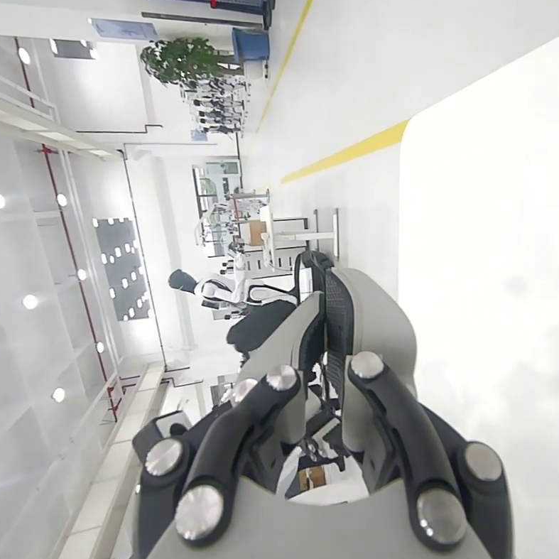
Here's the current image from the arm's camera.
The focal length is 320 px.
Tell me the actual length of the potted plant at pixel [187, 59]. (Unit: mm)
That's around 1130mm.
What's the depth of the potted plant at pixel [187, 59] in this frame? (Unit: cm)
Around 455.9cm.
